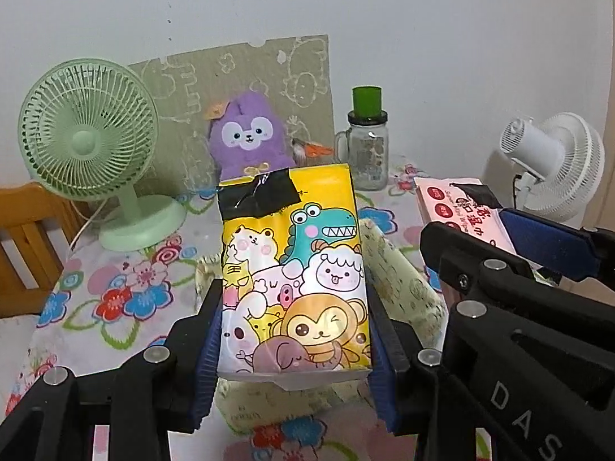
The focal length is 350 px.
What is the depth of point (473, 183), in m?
0.15
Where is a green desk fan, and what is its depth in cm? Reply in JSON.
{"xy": [91, 138], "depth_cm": 40.4}
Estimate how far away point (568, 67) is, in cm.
76.8
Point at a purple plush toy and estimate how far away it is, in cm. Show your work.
Pixel: (250, 135)
Edges: (208, 146), (283, 125)
Size in the image = √((283 − 208)² + (146 − 125)²) = 78 px
Physical size ≈ 14.0 cm
Distance from the camera = focal length × physical size ÷ size in the image = 350 × 14.0 ÷ 78 = 62.8 cm
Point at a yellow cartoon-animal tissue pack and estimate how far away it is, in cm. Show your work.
Pixel: (295, 273)
Edges: (224, 283), (363, 273)
Size in the image = √((363 − 224)² + (283 − 273)²) = 139 px
Physical size ≈ 4.3 cm
Distance from the camera = focal length × physical size ÷ size in the image = 350 × 4.3 ÷ 139 = 10.8 cm
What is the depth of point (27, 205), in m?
0.60
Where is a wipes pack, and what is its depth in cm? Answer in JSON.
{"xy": [461, 212], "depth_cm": 13.8}
